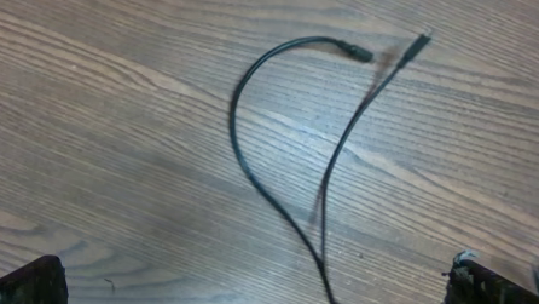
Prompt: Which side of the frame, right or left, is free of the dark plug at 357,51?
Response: left

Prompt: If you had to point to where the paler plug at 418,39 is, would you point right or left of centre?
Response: right

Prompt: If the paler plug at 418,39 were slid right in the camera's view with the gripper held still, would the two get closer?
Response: no

